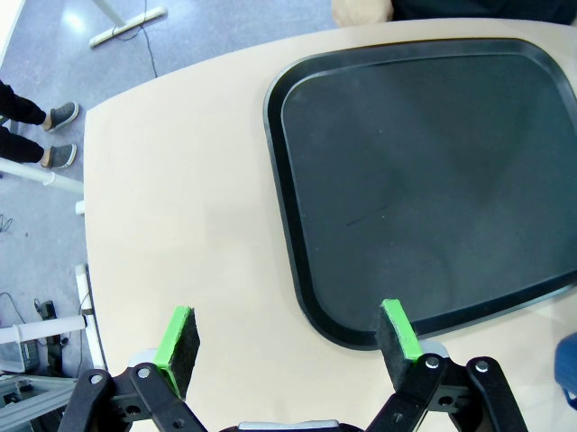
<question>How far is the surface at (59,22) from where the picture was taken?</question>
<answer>about 155.6cm</answer>
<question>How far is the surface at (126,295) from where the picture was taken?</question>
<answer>about 28.7cm</answer>
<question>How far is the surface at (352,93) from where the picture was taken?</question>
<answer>about 27.9cm</answer>
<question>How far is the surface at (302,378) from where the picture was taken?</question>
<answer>about 25.8cm</answer>
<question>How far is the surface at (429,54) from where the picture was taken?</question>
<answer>about 27.2cm</answer>
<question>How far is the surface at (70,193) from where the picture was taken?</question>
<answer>about 130.1cm</answer>
